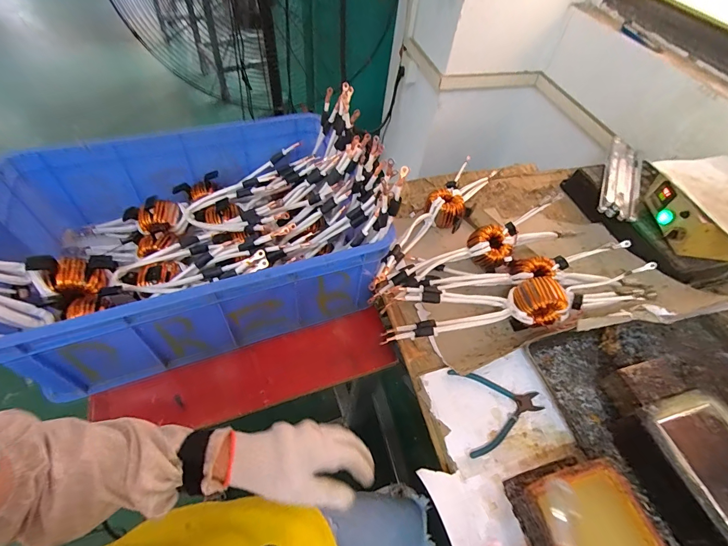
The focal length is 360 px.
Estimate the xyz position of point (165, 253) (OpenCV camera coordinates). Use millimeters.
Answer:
(-355, -34, 647)

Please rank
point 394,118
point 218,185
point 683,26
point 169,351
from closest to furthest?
point 169,351
point 218,185
point 683,26
point 394,118

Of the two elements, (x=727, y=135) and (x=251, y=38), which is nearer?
(x=727, y=135)

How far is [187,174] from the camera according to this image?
787mm

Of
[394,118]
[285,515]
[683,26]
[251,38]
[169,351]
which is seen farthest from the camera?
[251,38]

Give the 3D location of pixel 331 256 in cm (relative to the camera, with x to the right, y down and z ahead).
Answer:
(-5.1, -2.6, 56.4)

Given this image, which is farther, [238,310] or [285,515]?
[238,310]

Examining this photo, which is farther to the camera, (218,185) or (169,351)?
(218,185)

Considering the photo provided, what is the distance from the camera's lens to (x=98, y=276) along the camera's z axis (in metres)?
0.58

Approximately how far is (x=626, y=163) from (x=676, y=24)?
41.6 centimetres

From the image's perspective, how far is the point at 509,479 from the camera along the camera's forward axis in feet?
1.65

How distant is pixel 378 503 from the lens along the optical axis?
545 mm

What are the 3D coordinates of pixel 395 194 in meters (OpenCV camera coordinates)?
(0.049, -0.122, 0.555)

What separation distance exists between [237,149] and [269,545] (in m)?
0.72

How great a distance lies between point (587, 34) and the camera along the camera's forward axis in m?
1.20

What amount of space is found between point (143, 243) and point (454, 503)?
2.244 ft

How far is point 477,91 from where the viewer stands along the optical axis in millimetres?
1272

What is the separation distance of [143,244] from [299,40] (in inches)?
49.01

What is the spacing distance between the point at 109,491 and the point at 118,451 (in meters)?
0.03

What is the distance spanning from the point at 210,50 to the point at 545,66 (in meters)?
2.01

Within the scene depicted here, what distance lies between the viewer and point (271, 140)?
2.662 ft

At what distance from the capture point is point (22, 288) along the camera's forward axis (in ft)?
1.74

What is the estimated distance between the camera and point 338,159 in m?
0.71
